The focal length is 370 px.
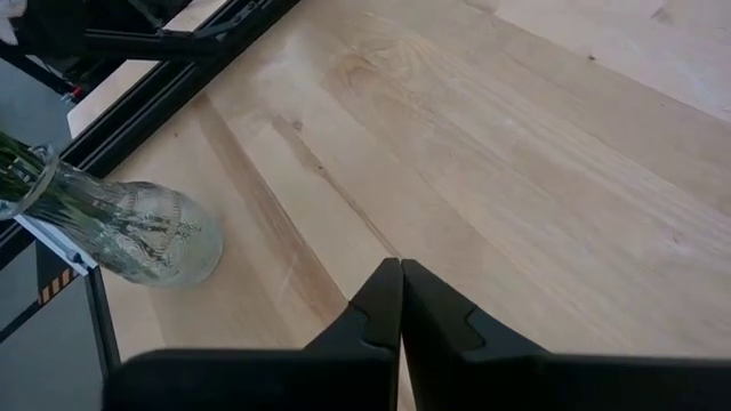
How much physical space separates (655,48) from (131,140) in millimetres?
483

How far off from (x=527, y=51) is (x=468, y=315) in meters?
0.266

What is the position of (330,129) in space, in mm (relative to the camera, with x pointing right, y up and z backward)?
(-31, 66, -316)

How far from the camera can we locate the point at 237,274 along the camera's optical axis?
0.949 ft

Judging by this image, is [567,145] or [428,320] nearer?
[428,320]

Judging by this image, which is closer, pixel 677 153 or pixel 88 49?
pixel 677 153

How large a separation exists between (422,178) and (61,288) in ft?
1.223

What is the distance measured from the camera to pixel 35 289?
1.241 ft

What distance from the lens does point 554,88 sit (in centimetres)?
25.3

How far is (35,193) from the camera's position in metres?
0.208

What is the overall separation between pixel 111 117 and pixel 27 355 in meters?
0.258

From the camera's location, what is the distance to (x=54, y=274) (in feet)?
1.236

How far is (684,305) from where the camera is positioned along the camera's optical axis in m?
0.179

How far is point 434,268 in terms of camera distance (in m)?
0.233

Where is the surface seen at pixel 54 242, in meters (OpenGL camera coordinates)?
(-0.304, -0.035, -0.354)

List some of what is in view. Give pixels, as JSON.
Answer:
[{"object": "clear vase", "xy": [149, 234]}]

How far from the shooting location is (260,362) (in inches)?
1.33

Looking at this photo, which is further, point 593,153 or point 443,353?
point 593,153
